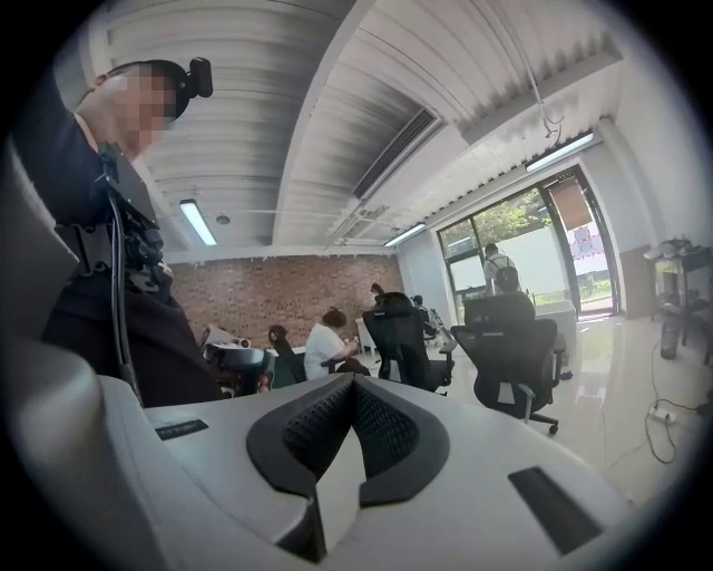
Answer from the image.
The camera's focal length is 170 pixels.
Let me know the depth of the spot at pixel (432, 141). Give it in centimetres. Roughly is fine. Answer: Estimated at 206cm.
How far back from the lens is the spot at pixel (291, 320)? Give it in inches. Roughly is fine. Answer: Somewhere near 205in.
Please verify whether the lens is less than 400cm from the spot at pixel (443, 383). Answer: Yes.
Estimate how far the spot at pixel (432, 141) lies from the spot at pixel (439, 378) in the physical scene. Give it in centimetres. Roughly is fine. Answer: The distance is about 338cm.
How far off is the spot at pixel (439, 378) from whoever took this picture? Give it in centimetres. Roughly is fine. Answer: I'd say 164cm.
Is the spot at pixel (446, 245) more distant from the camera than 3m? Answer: Yes.
